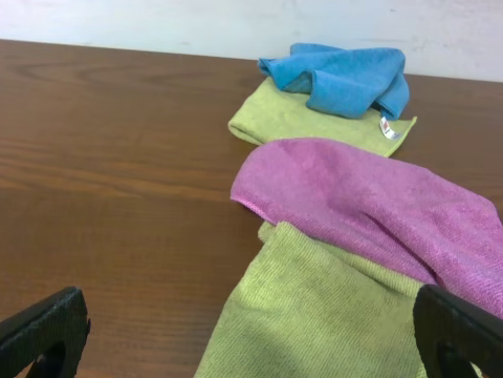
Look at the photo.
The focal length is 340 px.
Prompt: Is it true that the part of the purple cloth at <368, 203> is anywhere but the right half of the image?
Response: No

Prompt: Relative to the small white tag at <385, 125>, is a leftward gripper move in the camera view a move away from or toward it?
Response: Away from

Prompt: If you covered the half of the photo that does show the part of the purple cloth at <368, 203>, which half would stay visible, right or left?
Response: Left

Prompt: If someone wants the gripper to touch the small white tag at <385, 125>, which way, left or right, should they move it in the camera's view?
Response: Right

Prompt: With pixel x increasing to the right, is the image centre's x minus the blue cloth at <351, 79>'s x-coordinate negative or positive?
Response: Negative

